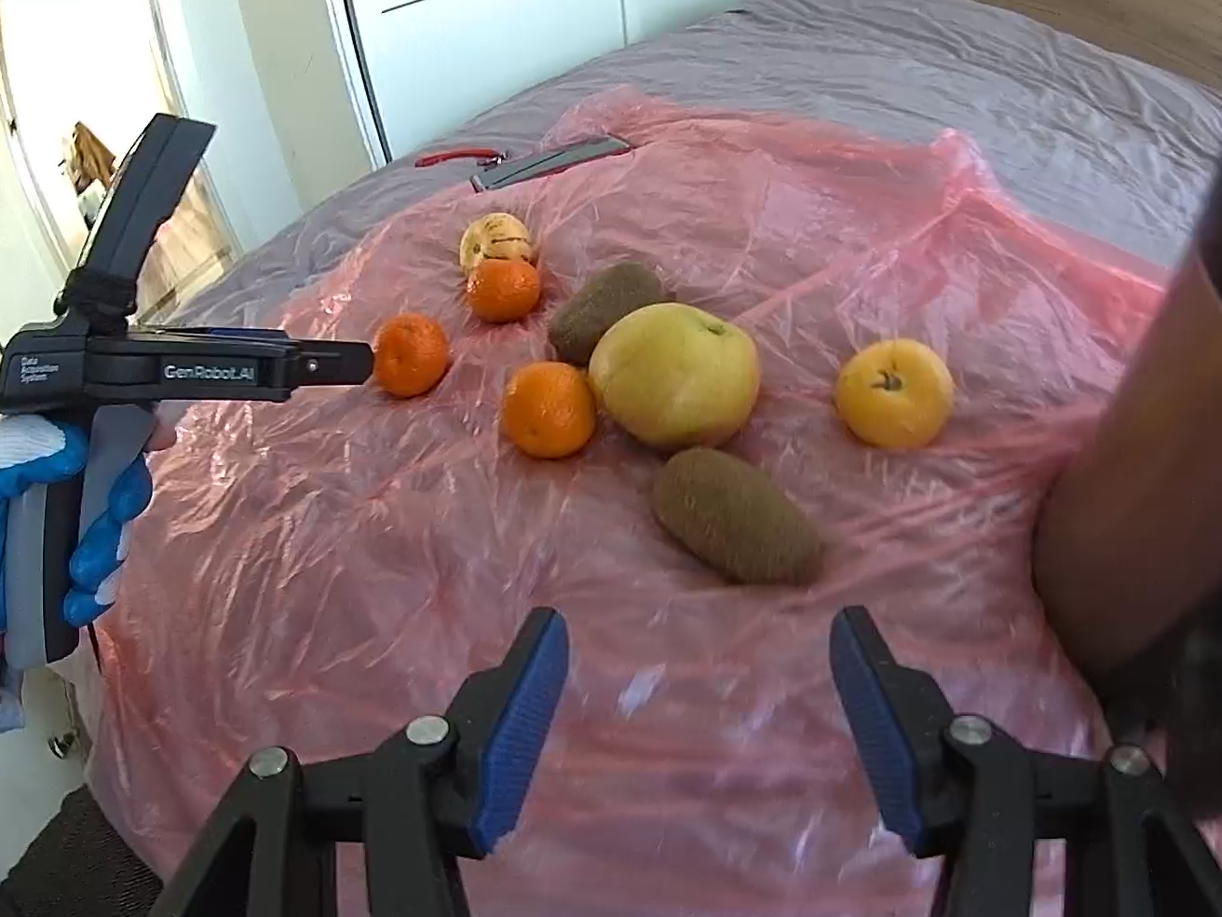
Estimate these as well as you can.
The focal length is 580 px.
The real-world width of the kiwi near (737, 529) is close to 4cm.
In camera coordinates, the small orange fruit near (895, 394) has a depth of 24cm.
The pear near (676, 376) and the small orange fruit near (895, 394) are 9cm apart.
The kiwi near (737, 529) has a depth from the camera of 21cm.
